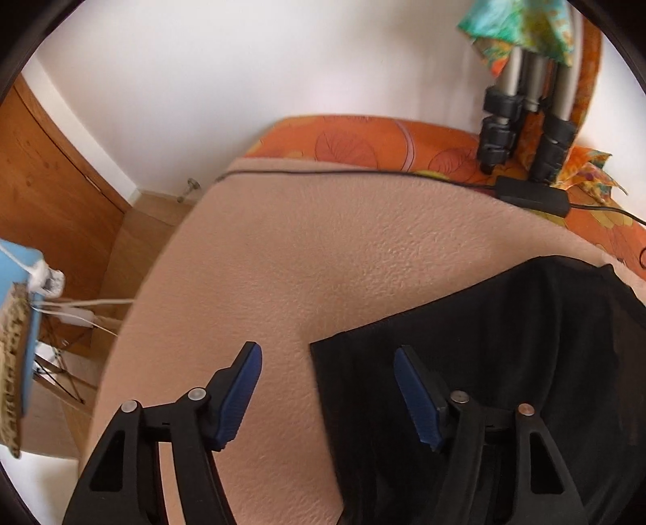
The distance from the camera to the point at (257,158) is 0.24m.
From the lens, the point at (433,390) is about 0.07m away.
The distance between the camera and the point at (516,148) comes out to 0.16m.
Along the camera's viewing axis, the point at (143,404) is 0.14m out.
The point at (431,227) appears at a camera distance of 0.15m.
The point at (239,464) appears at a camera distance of 0.11m.
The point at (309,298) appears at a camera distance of 0.15m.
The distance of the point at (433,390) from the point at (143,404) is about 0.20m.
